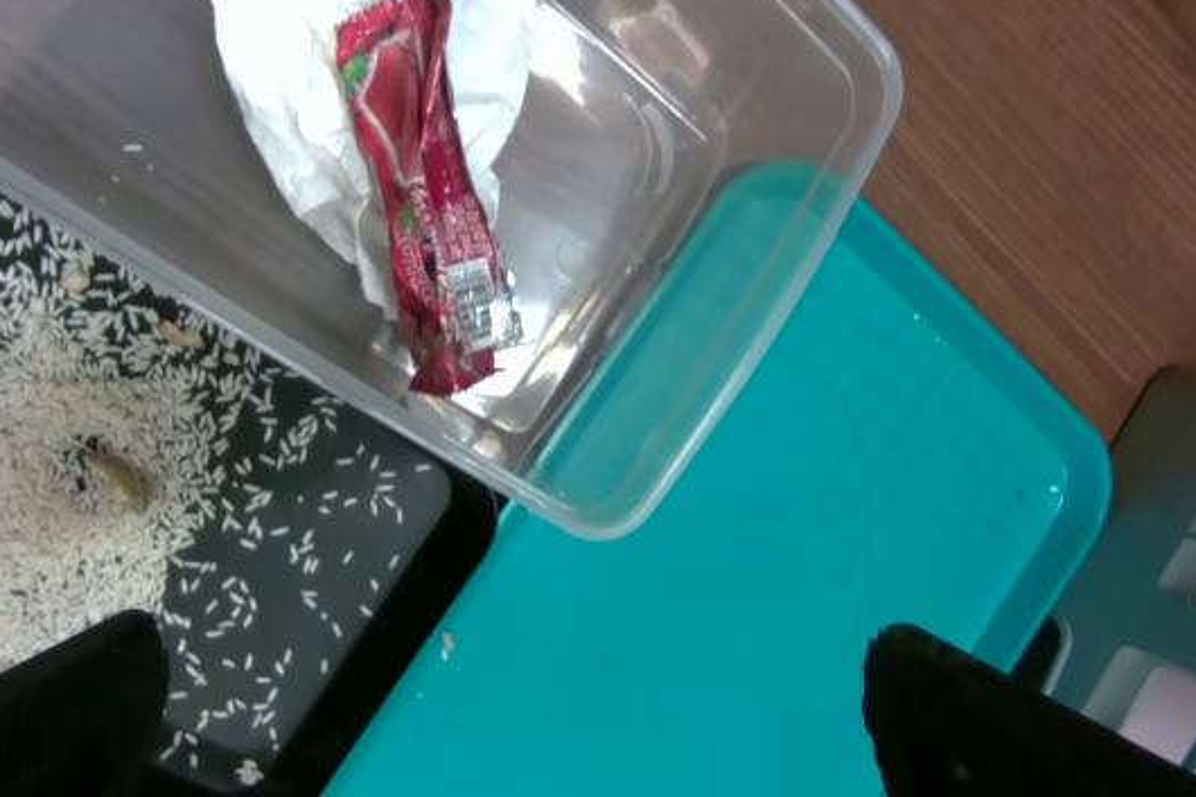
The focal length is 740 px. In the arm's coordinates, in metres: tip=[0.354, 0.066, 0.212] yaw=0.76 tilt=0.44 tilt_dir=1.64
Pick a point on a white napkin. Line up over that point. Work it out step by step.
White napkin: at (278, 19)
Where the gripper would land: (365, 414)
Error right in the image ≈ -0.030 m
Error up in the image ≈ 0.137 m
Image right, in the arm's axes = (cos(yaw), sin(yaw)) = (cos(0.76), sin(0.76)) = (0.725, 0.689)
Image up, in the arm's axes = (-sin(yaw), cos(yaw)) = (-0.689, 0.725)
Move = error right * image right + error up * image up = -0.030 * (0.725, 0.689) + 0.137 * (-0.689, 0.725) = (-0.116, 0.079) m
Target = tip + move = (0.354, 0.066) + (-0.116, 0.079) = (0.238, 0.145) m
Distance to move = sqrt((-0.116)^2 + 0.079^2) = 0.140 m
Lined up to begin with (within 0.02 m)? 0.140 >= 0.02, so no
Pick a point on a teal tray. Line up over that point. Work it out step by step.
Teal tray: at (890, 495)
Where the gripper would land: (365, 414)
Error right in the image ≈ 0.267 m
Error up in the image ≈ -0.053 m
Image right, in the arm's axes = (cos(yaw), sin(yaw)) = (cos(0.76), sin(0.76)) = (0.725, 0.689)
Image up, in the arm's axes = (-sin(yaw), cos(yaw)) = (-0.689, 0.725)
Move = error right * image right + error up * image up = 0.267 * (0.725, 0.689) + (-0.053) * (-0.689, 0.725) = (0.230, 0.146) m
Target = tip + move = (0.354, 0.066) + (0.230, 0.146) = (0.584, 0.212) m
Distance to move = sqrt(0.230^2 + 0.146^2) = 0.272 m
Lined up to begin with (within 0.02 m)? 0.272 >= 0.02, so no
